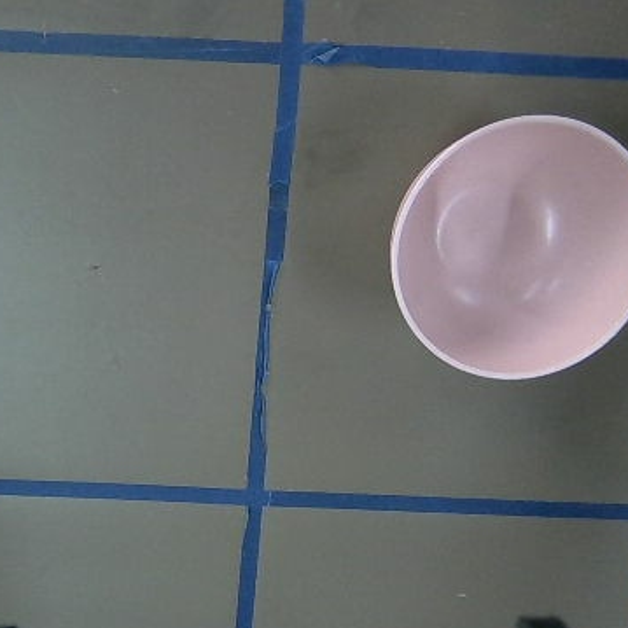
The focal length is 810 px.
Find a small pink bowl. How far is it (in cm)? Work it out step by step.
Pixel: (523, 245)
Edges: (468, 135), (580, 358)
Apparent span = sqrt((580 - 468)**2 + (358 - 135)**2) = 250 px
Real span ~ 11.6 cm
Distance from the camera = focal length * real span / apparent span = 810 * 11.6 / 250 = 37.6 cm
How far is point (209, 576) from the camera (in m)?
0.476
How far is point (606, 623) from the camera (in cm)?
48.6
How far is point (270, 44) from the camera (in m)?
0.387
